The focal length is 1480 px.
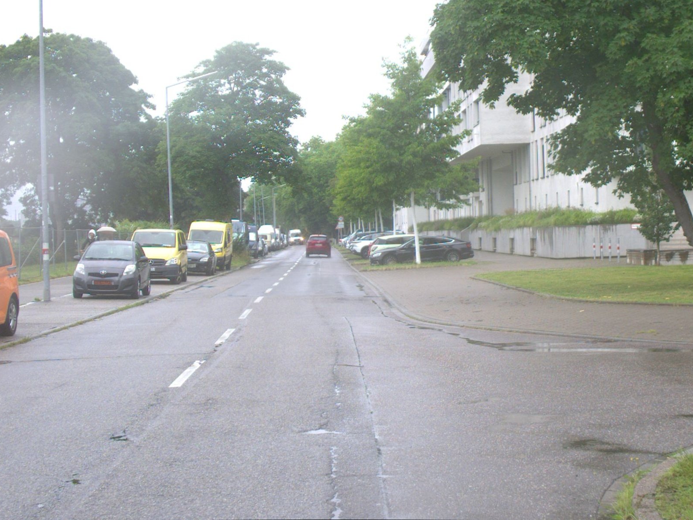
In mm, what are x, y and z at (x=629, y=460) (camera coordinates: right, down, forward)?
(1913, 1348, 10048)

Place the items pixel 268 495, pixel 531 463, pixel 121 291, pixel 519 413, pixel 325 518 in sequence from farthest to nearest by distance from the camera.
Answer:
pixel 121 291 > pixel 519 413 > pixel 531 463 > pixel 268 495 > pixel 325 518

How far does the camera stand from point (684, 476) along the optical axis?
8.78 metres

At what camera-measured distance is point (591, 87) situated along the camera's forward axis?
30.6 m

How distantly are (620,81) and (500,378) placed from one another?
14.7 meters

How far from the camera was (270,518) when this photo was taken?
8107mm

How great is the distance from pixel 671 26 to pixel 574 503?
21298 mm

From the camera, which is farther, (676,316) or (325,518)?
(676,316)

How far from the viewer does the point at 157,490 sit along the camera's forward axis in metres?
8.95

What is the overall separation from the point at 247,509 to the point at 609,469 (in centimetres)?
256

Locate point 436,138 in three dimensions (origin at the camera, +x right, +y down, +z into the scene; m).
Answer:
(3.87, -5.21, 63.76)

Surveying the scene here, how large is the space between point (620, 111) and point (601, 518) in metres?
21.4

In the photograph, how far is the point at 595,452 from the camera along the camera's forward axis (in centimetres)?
1009

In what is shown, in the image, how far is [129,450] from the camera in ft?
34.9

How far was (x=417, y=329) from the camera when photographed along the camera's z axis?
24.4 metres

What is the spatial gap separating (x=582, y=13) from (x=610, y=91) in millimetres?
1853

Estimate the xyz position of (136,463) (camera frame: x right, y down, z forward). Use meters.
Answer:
(-1.41, 1.35, 9.96)

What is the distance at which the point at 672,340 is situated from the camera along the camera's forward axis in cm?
2034

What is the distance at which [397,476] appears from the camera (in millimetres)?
9463

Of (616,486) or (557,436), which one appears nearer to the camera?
(616,486)

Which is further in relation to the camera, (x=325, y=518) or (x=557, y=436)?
(x=557, y=436)

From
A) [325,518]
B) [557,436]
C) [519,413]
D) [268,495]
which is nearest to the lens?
[325,518]

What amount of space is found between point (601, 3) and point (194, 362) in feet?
45.6
